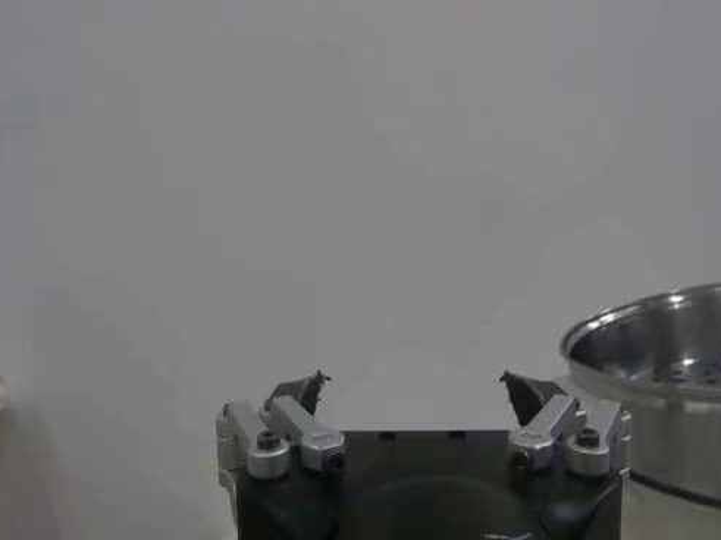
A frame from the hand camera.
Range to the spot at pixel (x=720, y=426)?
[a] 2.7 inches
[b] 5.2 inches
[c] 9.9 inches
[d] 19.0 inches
[c]
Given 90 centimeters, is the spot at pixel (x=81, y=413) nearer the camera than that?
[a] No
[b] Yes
[b]
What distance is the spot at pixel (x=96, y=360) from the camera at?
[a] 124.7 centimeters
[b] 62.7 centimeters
[b]
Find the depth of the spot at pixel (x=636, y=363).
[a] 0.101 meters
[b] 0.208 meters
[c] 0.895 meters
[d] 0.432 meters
[d]
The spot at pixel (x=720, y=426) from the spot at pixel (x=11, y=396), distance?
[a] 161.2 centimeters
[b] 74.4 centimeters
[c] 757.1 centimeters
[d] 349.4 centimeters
[b]
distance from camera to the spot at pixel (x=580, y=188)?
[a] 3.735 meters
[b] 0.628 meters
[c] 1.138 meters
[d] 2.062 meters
[b]
